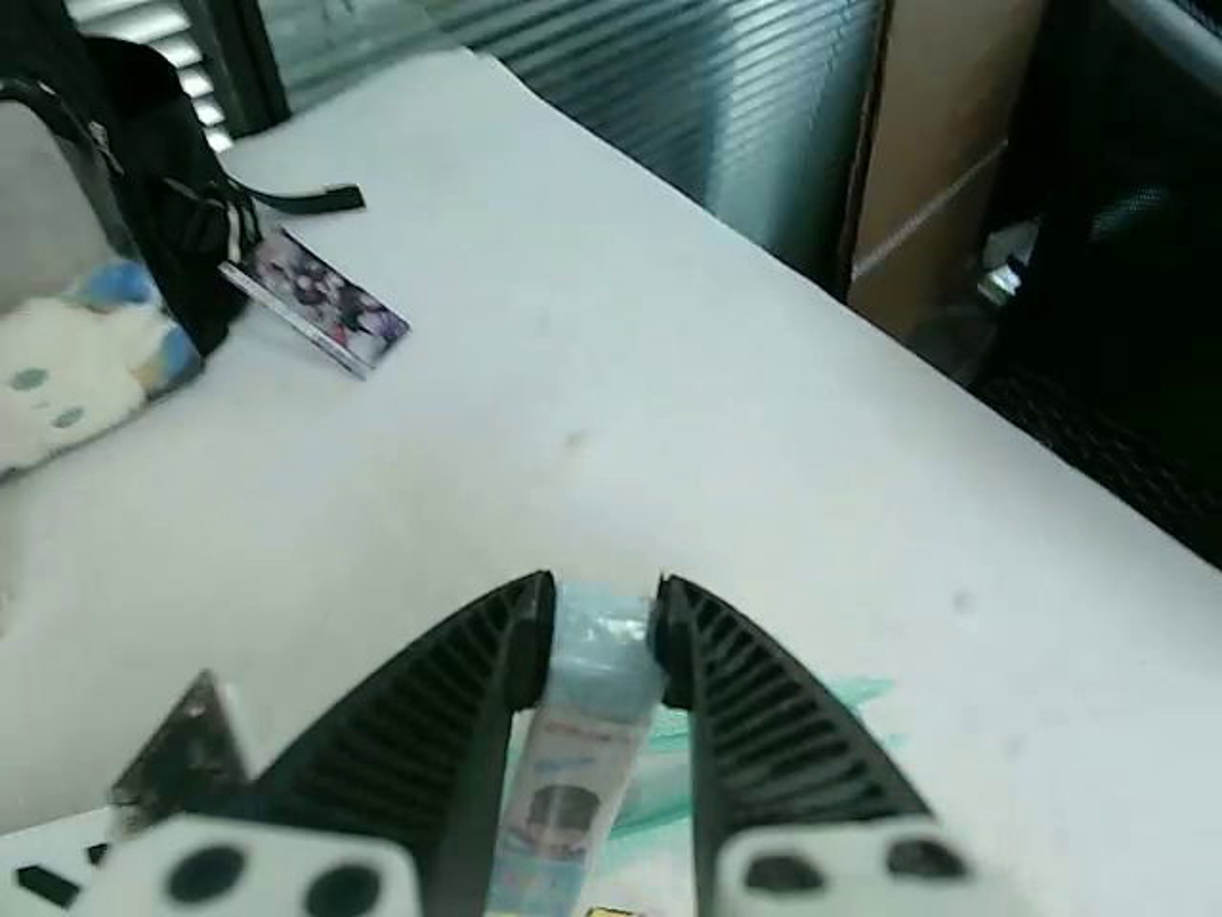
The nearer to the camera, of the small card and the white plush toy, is the white plush toy.
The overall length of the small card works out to 9.7 centimetres.
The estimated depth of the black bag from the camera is 43.1 centimetres.
